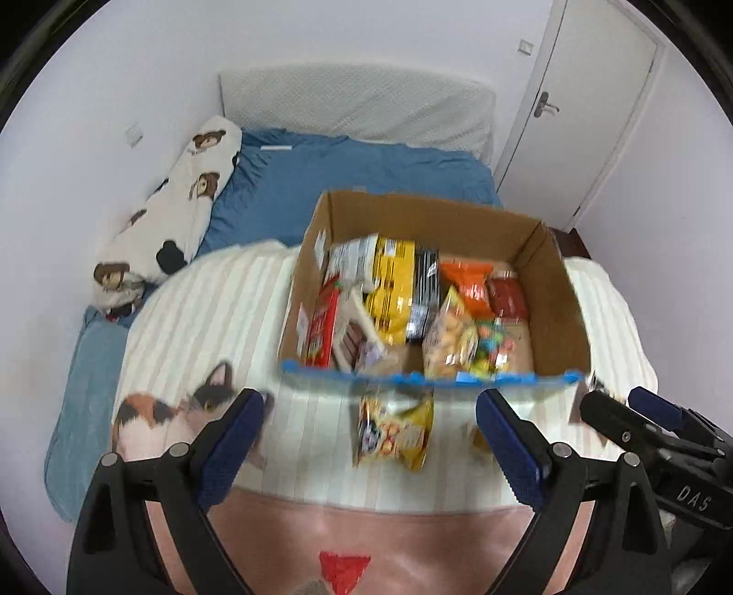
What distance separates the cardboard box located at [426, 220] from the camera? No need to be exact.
15 inches

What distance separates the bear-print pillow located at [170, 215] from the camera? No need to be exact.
31 inches

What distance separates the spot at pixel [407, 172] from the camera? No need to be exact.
46 inches

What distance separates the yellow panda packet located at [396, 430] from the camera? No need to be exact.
11 inches

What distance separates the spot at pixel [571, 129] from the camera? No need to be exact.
44 inches

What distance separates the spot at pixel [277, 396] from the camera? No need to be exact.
12 inches

